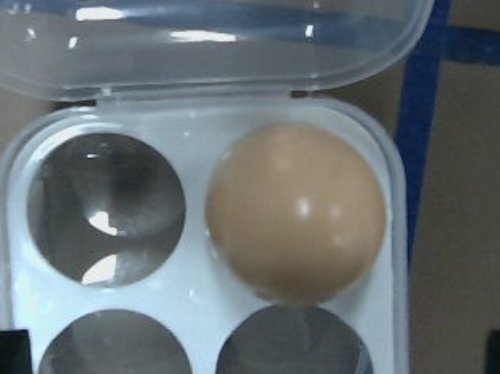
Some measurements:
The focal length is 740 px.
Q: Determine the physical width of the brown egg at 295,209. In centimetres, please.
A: 3.9
